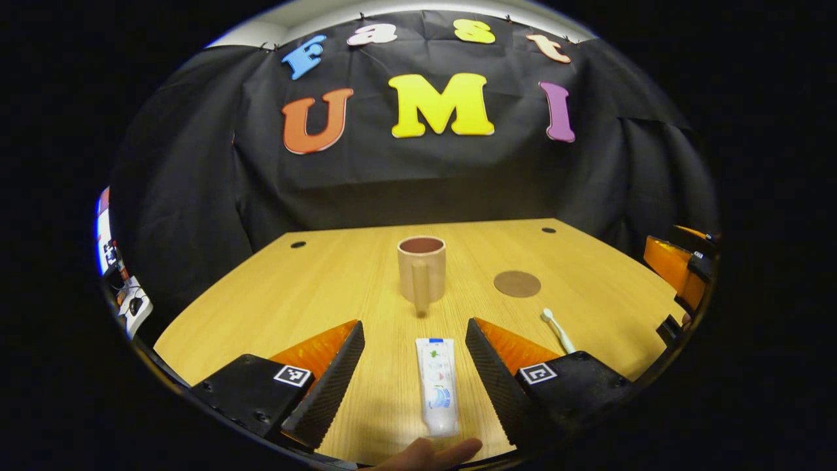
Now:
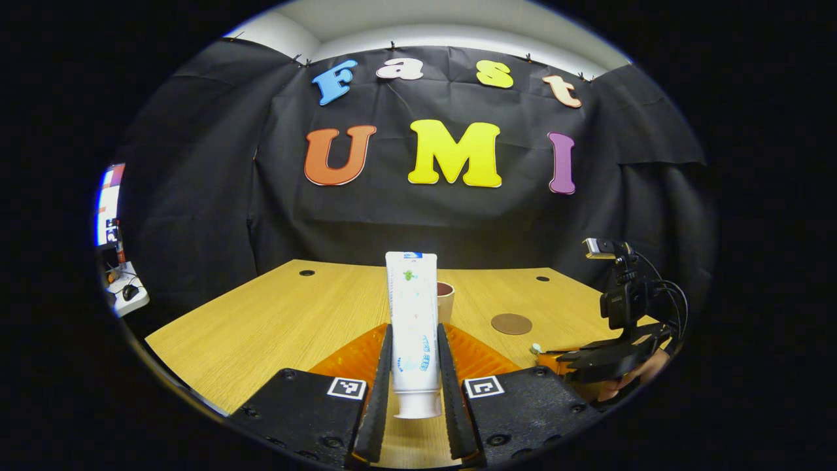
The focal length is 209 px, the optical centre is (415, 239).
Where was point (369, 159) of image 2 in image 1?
[348, 120]
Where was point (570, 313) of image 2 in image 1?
[581, 270]
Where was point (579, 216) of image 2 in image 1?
[581, 165]
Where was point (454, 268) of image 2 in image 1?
[451, 222]
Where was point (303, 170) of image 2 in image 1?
[282, 142]
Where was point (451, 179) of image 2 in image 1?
[439, 129]
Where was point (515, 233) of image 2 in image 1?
[515, 184]
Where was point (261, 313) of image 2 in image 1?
[251, 293]
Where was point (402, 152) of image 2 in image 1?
[383, 108]
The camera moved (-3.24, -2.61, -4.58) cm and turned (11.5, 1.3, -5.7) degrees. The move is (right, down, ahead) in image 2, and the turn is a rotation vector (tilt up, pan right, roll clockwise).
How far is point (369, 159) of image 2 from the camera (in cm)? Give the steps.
Match in image 1: (348, 120)
Lens distortion: too large to triangulate
Estimated depth ~ 71.4 cm
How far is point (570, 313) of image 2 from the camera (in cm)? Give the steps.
Match in image 1: (581, 270)
Lens distortion: too large to triangulate
Estimated depth ~ 38.3 cm
